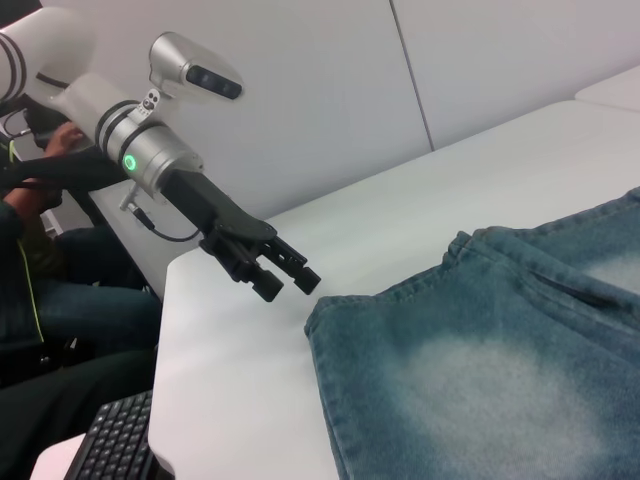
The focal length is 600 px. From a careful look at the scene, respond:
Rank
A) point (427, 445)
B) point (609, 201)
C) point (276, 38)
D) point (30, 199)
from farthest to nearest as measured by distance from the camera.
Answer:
point (30, 199)
point (276, 38)
point (609, 201)
point (427, 445)

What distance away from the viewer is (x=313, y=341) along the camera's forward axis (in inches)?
19.07

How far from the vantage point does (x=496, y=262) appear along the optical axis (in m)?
0.476

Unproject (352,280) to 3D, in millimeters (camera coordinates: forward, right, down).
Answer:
(579, 25, 37)

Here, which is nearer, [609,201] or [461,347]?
[461,347]

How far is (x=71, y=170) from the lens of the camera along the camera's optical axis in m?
1.349

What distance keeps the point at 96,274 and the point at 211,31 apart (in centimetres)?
133.7

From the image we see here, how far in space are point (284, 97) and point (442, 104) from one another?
0.220 metres

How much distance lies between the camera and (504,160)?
0.724 meters

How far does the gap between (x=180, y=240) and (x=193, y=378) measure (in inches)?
14.41

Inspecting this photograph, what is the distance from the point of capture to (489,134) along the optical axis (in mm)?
829

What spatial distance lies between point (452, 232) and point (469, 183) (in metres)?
0.124

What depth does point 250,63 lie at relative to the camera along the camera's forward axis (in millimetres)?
764

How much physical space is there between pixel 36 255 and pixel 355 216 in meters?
1.285

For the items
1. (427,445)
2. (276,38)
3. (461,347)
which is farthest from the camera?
(276,38)

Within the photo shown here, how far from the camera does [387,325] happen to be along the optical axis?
18.77 inches

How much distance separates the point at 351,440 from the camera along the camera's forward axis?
0.376 meters

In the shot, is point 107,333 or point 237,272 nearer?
point 237,272

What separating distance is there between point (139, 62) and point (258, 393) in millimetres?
463

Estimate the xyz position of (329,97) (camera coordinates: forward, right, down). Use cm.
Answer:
(80.2, 0.4, -19.1)

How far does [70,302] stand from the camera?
164.0 centimetres

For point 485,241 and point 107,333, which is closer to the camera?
point 485,241

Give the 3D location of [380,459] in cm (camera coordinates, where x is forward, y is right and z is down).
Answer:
(35.5, 3.2, 12.7)
